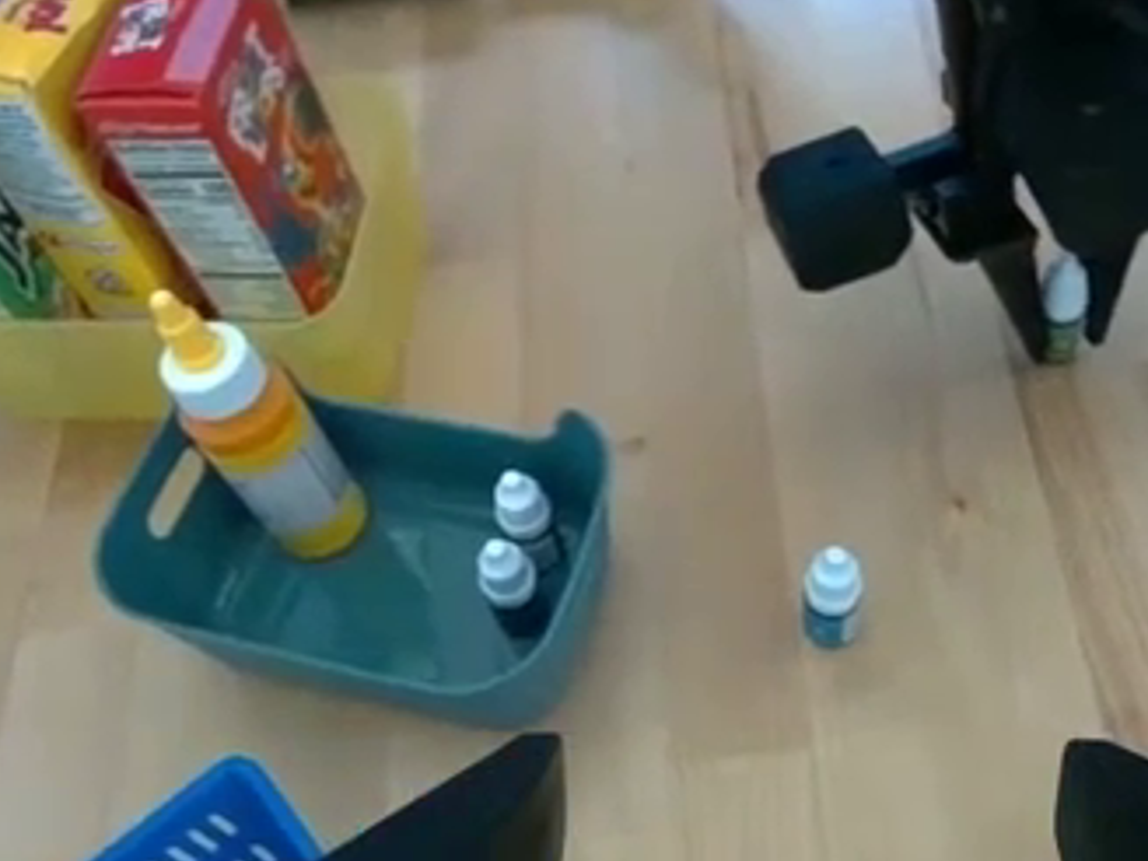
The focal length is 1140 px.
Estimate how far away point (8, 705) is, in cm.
40.0
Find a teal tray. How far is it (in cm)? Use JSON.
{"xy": [362, 624], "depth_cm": 40.0}
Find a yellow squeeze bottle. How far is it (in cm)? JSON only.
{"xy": [246, 414], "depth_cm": 34.6}
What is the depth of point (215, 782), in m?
0.32
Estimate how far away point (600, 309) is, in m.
0.46
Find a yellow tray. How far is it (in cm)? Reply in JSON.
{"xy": [68, 369], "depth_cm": 41.9}
